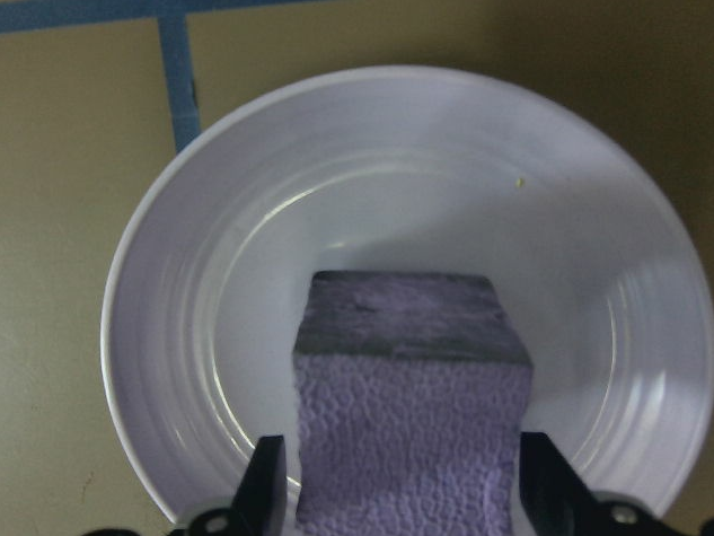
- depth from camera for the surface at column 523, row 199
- The surface at column 523, row 199 is at a depth of 0.171 m.
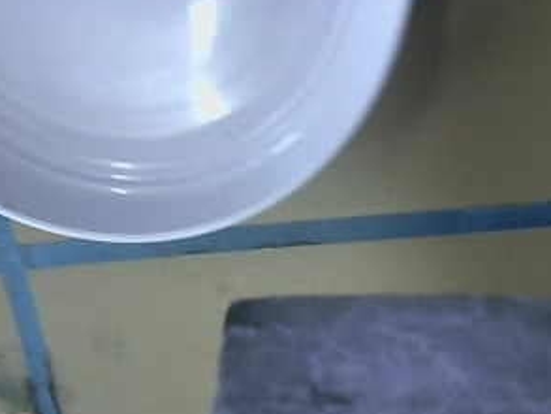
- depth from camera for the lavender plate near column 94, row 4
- The lavender plate near column 94, row 4 is at a depth of 0.301 m.
